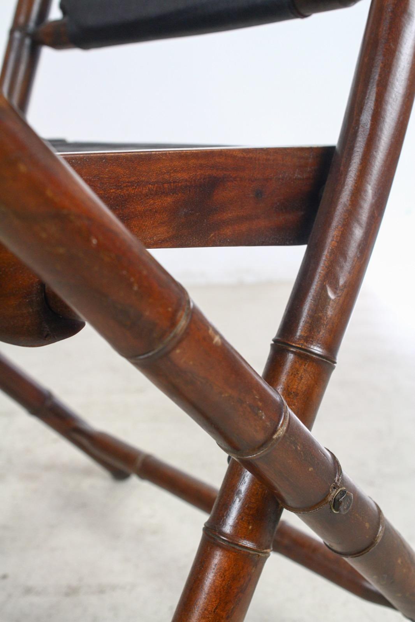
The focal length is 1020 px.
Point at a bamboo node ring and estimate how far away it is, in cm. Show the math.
Pixel: (170, 336)
Edges: (133, 364), (192, 301)
Apparent size = √((192 - 133)² + (364 - 301)²) = 86 px
True size ≈ 3.4 cm
Depth = focal length · true size / apparent size = 1020 · 3.4 / 86 = 40.3 cm
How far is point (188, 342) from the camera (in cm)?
40.5
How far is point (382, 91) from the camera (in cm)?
53.8
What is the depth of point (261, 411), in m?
0.43
